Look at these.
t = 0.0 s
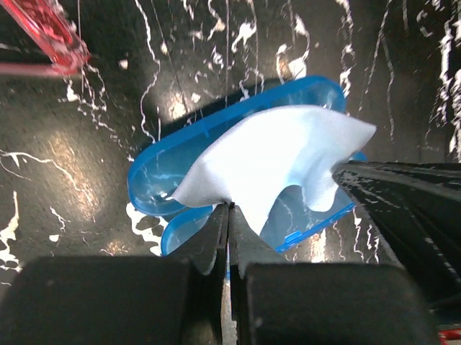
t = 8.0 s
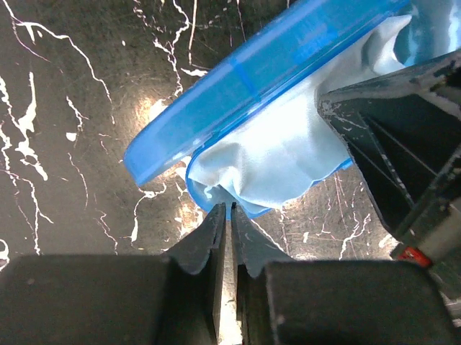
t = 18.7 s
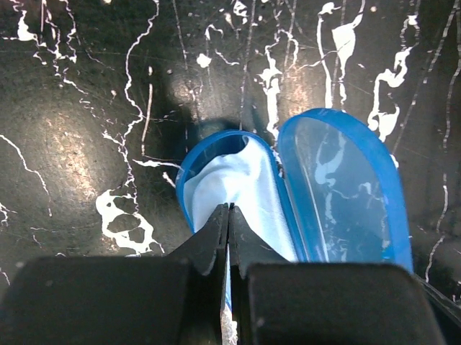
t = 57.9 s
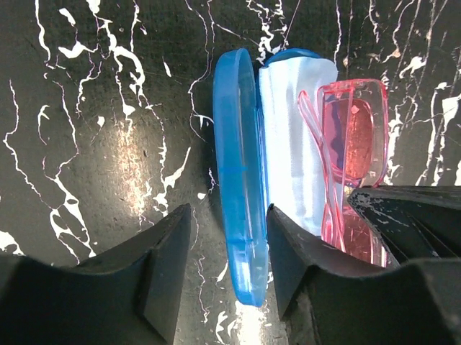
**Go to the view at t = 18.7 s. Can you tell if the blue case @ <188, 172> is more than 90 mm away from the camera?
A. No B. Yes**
B.

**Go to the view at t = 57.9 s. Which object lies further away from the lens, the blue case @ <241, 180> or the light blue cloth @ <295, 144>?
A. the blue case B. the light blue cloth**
B.

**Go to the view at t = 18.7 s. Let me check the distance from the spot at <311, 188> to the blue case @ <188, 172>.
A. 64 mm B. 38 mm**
A.

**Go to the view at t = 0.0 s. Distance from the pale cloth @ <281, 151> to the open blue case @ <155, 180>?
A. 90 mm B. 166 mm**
A.

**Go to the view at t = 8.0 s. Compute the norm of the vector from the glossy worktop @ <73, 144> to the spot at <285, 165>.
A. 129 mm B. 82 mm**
A.

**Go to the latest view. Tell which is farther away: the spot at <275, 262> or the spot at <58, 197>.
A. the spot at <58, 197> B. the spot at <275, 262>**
A.

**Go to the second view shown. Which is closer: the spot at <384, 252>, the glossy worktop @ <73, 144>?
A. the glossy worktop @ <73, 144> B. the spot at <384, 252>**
A.

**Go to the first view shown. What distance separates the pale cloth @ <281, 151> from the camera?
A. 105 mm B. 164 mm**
B.

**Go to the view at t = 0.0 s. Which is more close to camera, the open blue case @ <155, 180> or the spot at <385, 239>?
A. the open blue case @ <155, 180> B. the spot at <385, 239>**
B.

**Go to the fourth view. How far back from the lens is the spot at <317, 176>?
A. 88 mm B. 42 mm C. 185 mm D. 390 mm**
C.

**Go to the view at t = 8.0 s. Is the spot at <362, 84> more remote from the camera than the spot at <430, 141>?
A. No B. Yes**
B.

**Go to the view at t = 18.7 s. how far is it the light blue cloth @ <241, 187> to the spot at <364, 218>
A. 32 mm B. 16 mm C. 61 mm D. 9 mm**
C.

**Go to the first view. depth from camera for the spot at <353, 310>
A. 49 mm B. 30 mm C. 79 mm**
B.

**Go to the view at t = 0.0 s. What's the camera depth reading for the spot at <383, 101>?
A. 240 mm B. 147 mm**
A.

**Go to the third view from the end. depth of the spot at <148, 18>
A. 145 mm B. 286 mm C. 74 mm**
A.

